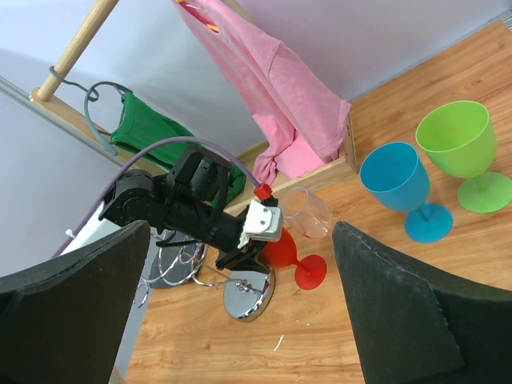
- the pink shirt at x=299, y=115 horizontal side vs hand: right
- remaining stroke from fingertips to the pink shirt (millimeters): 349
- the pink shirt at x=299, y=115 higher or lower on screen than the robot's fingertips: higher
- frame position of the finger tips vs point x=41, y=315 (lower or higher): higher
